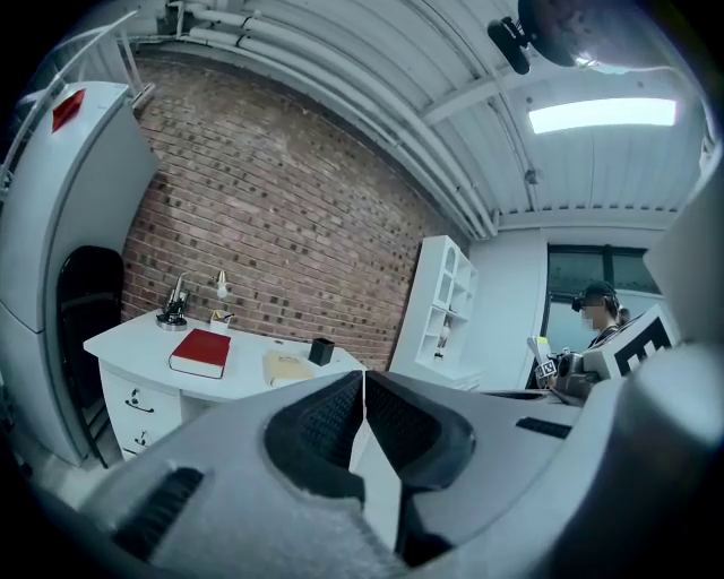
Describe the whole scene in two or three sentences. A wide-angle view looks past a gripper's black-padded jaws into a room with a brick wall and a white ceiling with exposed pipes. A white desk against the wall holds a red book, a lamp and a few small items, with a black chair and a tall grey cabinet to its left. On the right are a white shelf unit, a window and a person wearing a dark cap.
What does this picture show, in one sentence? It shows a gripper's fisheye view of a room with a white desk against a brick wall and a person off to the right.
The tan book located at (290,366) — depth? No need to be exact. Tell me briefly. Looks like 60cm.
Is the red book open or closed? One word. Closed
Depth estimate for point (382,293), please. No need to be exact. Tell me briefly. About 145cm.
